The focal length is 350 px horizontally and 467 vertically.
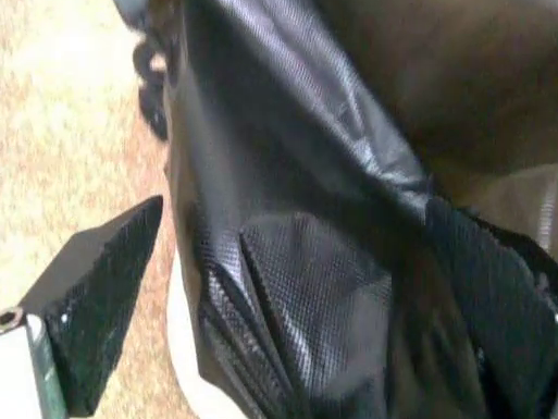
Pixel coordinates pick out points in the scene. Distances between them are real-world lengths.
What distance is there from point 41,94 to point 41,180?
0.080 m

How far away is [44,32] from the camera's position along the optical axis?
0.407m

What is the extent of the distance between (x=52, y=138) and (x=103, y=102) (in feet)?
0.215

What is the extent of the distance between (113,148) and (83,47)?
4.27 inches

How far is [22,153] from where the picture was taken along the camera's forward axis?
14.31 inches

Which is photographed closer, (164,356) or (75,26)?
(164,356)

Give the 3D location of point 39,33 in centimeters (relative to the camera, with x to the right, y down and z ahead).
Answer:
(-28.4, -15.7, 40.5)

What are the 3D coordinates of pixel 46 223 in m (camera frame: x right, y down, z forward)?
(-0.241, 0.011, 0.355)

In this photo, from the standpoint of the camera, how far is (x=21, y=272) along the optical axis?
333mm

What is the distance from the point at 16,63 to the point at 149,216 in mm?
393

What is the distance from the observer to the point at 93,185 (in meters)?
0.385

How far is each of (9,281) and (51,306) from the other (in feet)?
1.092

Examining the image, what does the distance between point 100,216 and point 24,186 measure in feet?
0.254

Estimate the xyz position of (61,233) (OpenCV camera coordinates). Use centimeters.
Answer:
(-22.7, 1.9, 35.8)

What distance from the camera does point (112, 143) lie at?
40.7 cm

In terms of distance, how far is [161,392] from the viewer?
33.8cm

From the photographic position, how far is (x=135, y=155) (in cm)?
41.4

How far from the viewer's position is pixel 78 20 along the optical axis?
1.408 feet

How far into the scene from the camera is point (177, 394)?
1.129 ft
